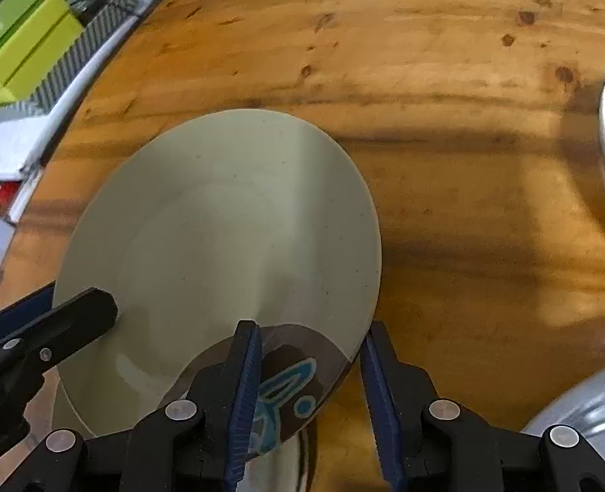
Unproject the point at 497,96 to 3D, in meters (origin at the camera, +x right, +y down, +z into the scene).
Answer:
(0.113, -0.085, 0.201)

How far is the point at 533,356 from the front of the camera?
142 millimetres

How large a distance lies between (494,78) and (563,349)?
16.0 cm

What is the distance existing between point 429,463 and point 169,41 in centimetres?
42.4

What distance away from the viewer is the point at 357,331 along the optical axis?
0.12 metres

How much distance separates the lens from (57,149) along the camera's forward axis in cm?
35.5

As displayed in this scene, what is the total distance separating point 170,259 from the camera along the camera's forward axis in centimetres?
16.8

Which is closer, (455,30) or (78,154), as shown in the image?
(455,30)

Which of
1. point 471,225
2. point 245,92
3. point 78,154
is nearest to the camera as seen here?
point 471,225

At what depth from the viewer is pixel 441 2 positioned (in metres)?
0.25

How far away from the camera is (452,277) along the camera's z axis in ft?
0.56

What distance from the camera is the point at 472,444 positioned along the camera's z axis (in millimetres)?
66

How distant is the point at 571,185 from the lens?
0.17m

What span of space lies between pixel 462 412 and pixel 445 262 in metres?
0.11

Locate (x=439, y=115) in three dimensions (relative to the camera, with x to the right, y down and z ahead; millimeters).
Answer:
(77, -73, 209)

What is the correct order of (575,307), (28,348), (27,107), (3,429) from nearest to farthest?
(3,429) < (28,348) < (575,307) < (27,107)

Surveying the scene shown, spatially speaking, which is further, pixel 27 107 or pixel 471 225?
pixel 27 107

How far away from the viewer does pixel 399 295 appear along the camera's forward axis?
17.6cm

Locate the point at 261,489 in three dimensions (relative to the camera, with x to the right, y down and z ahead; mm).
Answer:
(-17, 103, 148)

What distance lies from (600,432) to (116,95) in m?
0.44

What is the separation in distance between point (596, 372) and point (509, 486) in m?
0.10

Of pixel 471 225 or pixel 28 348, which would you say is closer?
pixel 28 348

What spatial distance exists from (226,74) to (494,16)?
8.29 inches
